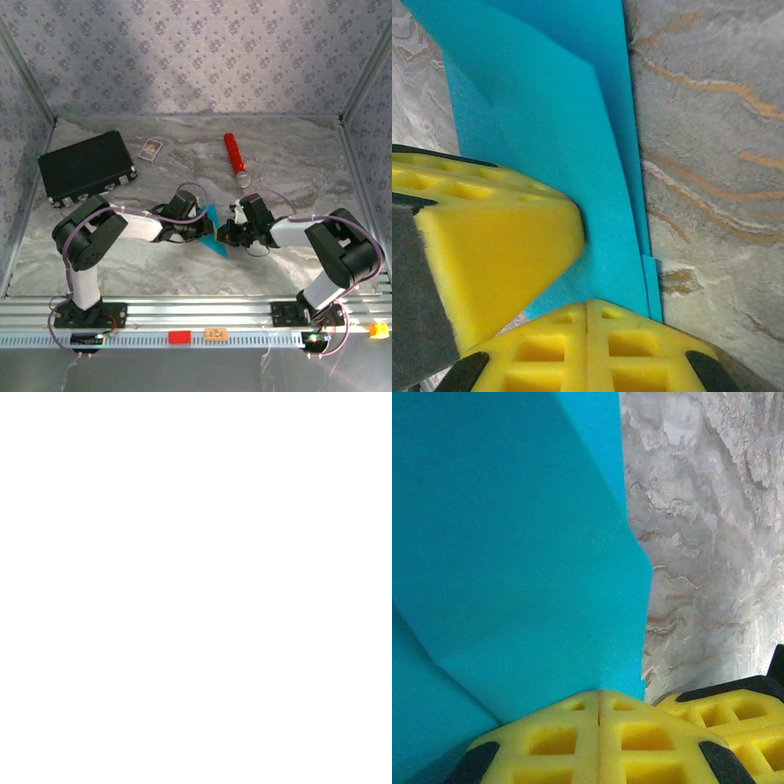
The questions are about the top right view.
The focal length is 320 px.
Between the layered paper near column 568, row 123 and the spot at column 529, row 137, what's the distance?

20mm

Say the depth of the layered paper near column 568, row 123.

82mm

Give me the difference in range between the spot at column 529, row 137 and the spot at column 611, row 95, the first being farther.

24mm

Where along the depth axis is the spot at column 618, row 170, counting from the camera?

75mm

Tell me which of the spot at column 408, row 140 and the spot at column 578, row 33 is more distant from the lens.

the spot at column 408, row 140

Can you tell me whether the spot at column 402, row 360 or the spot at column 539, row 159 is closer to the camera?

the spot at column 402, row 360

